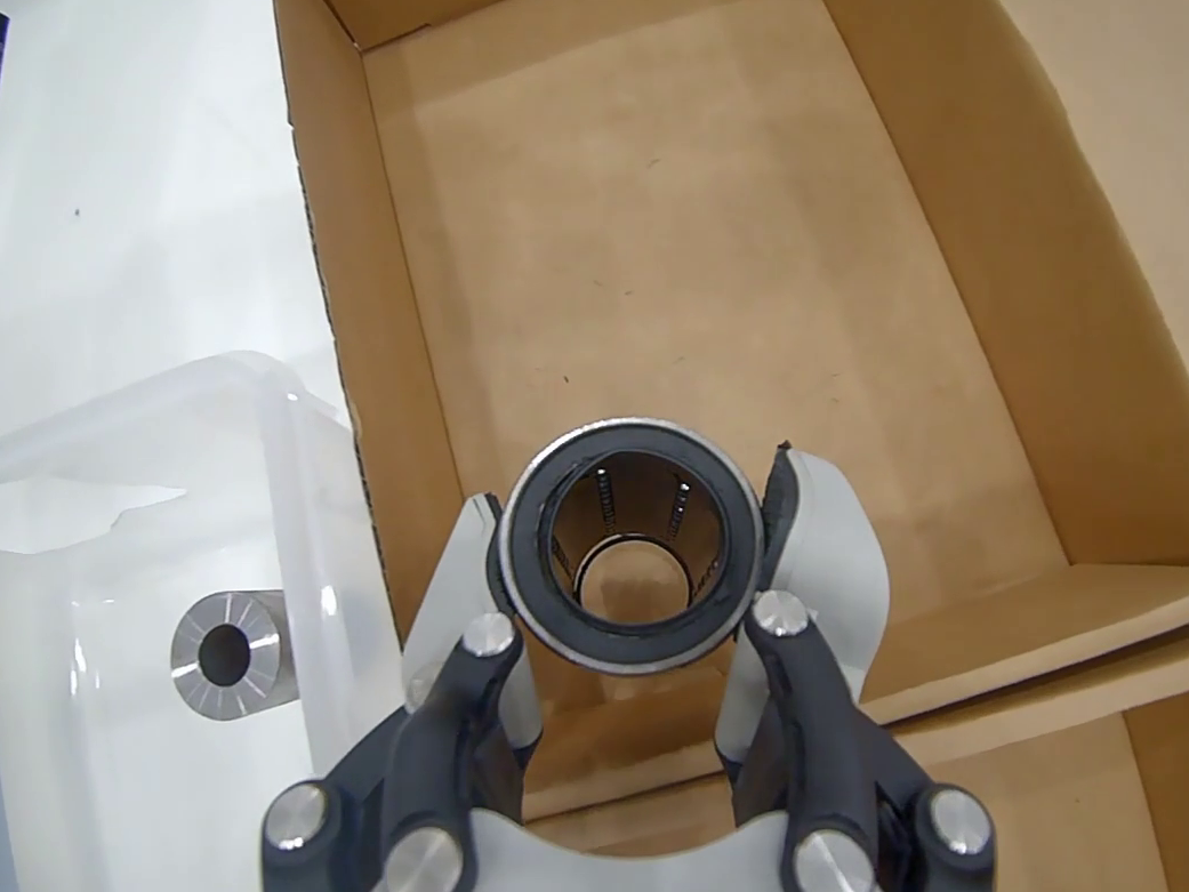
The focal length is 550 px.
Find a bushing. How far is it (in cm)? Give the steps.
Position in the image: (229, 655)
Edge pixels: (221, 591), (239, 717)
Size in the image = sqrt((239 - 221)**2 + (717 - 591)**2) = 127 px
Physical size ~ 3.7 cm
Distance = focal length * physical size / size in the image = 550 * 3.7 / 127 = 16.0 cm
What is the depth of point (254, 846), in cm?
19.8
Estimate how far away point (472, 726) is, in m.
0.075
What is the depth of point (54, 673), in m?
0.211
